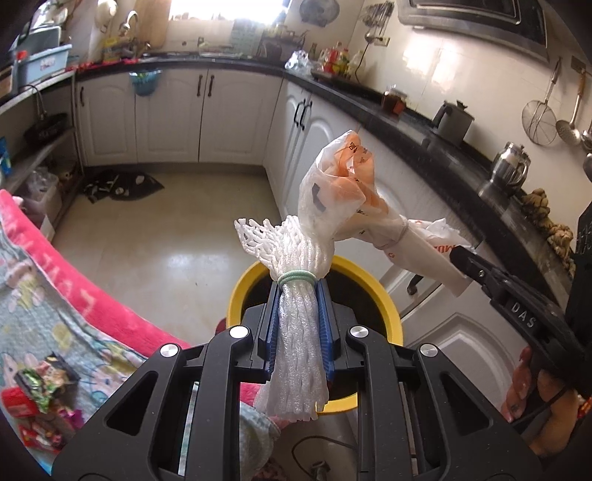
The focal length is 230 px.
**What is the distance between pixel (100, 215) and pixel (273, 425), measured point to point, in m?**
I'd say 1.294 m.

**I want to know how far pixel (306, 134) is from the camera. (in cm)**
Close to 81.0 cm.

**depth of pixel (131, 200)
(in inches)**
Its depth is about 40.6 in.

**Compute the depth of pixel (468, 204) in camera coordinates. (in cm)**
23.4 cm, roughly.

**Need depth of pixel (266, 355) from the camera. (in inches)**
Its depth is about 2.8 in.

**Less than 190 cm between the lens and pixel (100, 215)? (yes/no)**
Yes

